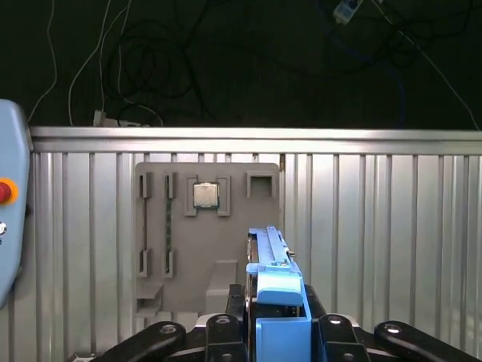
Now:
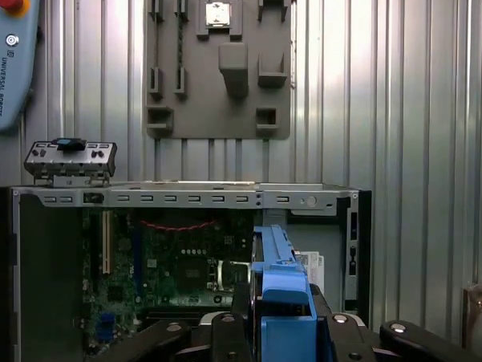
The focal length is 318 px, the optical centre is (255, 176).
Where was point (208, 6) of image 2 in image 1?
[196, 187]
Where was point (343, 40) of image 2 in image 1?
[331, 210]
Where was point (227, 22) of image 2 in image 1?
[215, 202]
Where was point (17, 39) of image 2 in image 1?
[4, 227]
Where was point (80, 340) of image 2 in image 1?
out of view
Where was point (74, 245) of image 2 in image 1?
out of view
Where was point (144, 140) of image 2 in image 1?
[134, 311]
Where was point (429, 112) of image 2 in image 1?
[415, 279]
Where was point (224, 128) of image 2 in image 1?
hidden
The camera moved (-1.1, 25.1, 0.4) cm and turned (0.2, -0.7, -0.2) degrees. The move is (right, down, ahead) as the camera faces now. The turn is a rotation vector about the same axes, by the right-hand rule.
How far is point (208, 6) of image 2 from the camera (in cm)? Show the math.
Match in image 1: (196, 187)
Lens distortion: small
Corrected for the turn = (196, 187) rotated by (-0.2, 0.7, 0.2) degrees = (200, 188)
Disparity in y = 188 − 6 = 182 px
Pixels from centre = 188 − 176 = 12 px
Depth = (focal length × move down − pixels from centre × move ahead) ÷ disparity = (318 × 25.1 − 12 × 0.4) ÷ 182 = (7981.8 − 4.8) ÷ 182 = 7977 ÷ 182 = 43.8 cm
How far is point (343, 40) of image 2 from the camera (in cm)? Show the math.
Match in image 1: (331, 210)
Lens distortion: small
Corrected for the turn = (331, 210) rotated by (-0.2, 0.7, 0.2) degrees = (335, 211)
Disparity in y = 211 − 40 = 171 px
Pixels from centre = 211 − 176 = 35 px
Depth = (focal length × move down − pixels from centre × move ahead) ÷ disparity = (318 × 25.1 − 35 × 0.4) ÷ 171 = (7981.8 − 14) ÷ 171 = 7967.8 ÷ 171 = 46.6 cm
